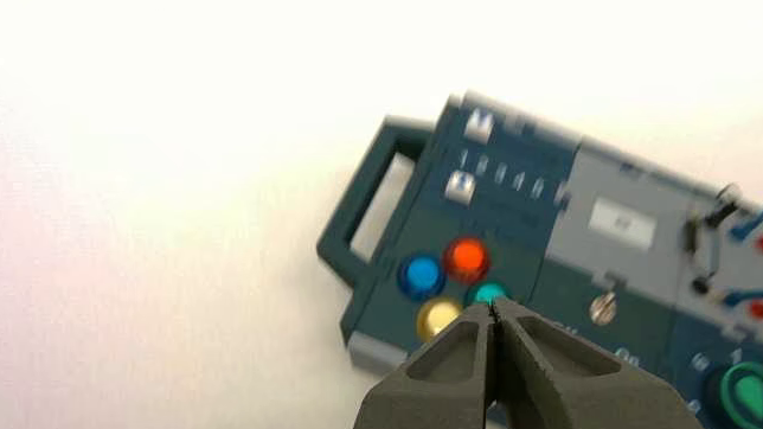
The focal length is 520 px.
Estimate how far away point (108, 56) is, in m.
0.48
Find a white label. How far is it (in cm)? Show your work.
Location: (616, 222)
Opposite edges: (593, 212), (653, 236)
Span in the image = sqrt((653 - 593)^2 + (236 - 212)^2) = 65 px
True span: about 5.0 cm
Depth = focal length * true span / span in the image = 520 * 5.0 / 65 = 40.0 cm
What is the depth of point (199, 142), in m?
0.46
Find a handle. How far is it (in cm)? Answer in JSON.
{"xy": [401, 139], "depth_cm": 40.2}
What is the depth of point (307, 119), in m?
0.48
